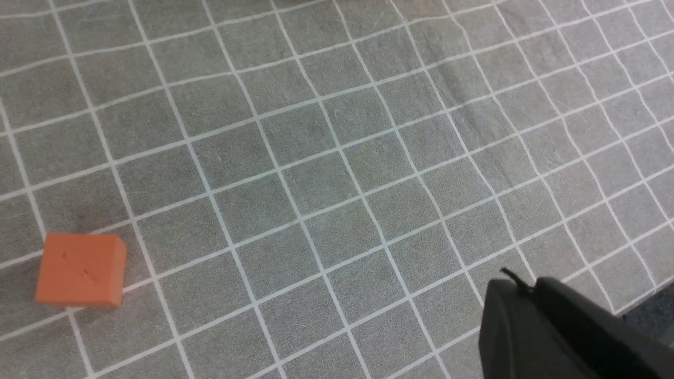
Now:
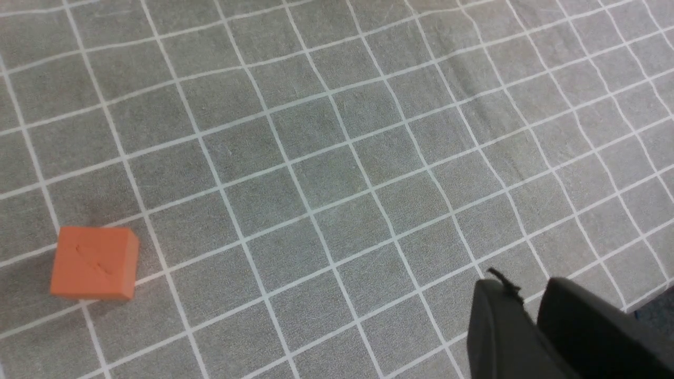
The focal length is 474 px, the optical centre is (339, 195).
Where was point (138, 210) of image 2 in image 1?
[126, 217]
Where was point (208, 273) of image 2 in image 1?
[197, 280]
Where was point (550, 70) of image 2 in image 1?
[539, 78]
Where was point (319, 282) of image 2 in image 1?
[309, 289]
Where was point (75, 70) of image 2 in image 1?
[63, 75]
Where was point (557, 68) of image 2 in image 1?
[546, 76]
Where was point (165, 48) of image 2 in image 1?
[154, 53]
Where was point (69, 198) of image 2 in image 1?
[56, 204]
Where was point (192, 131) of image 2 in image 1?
[181, 137]
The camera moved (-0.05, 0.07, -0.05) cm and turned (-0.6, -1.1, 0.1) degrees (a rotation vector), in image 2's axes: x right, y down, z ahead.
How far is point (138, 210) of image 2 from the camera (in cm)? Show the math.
Match in image 1: (126, 217)
Lens distortion: small
With the camera's turn undone = (126, 217) rotated by (0.6, 1.1, -0.1) degrees = (137, 212)
Shift in y = 212 − 210 = 2 px, too small to triangulate
Estimated depth ≈ 29.7 cm
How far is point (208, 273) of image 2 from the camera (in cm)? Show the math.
Match in image 1: (197, 280)
Lens distortion: small
With the camera's turn undone = (197, 280) rotated by (0.6, 1.1, -0.1) degrees = (207, 275)
Shift in y = 275 − 273 = 2 px, too small to triangulate
Estimated depth ≈ 29.6 cm
